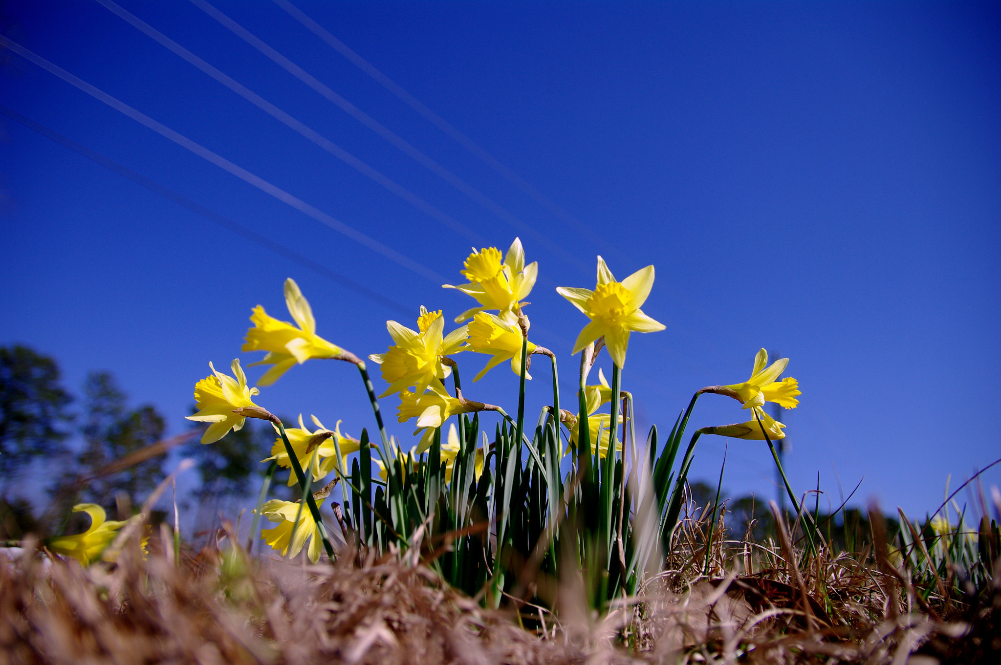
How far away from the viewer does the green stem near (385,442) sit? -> 33.4 cm.
